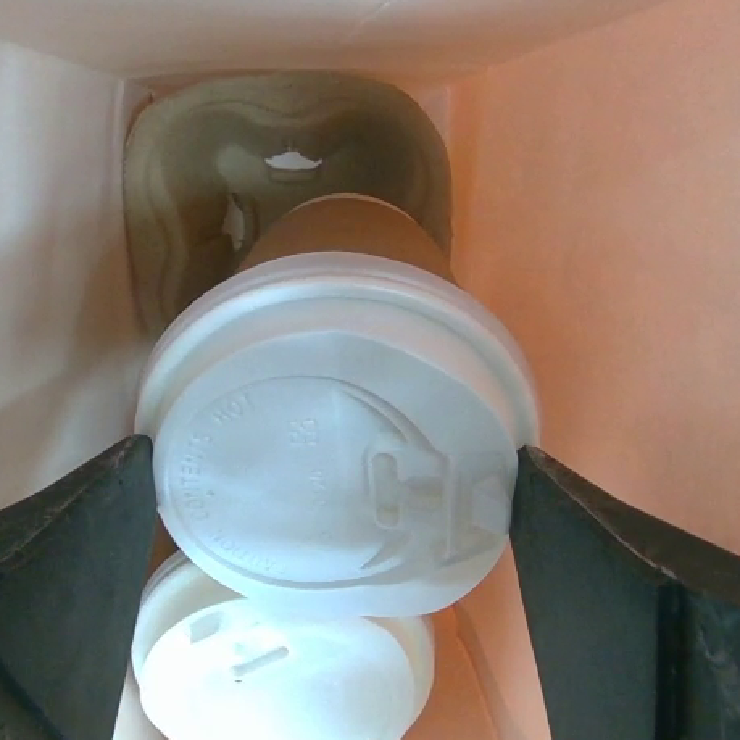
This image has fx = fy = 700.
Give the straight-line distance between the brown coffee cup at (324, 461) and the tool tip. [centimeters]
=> roughly 1.2 cm
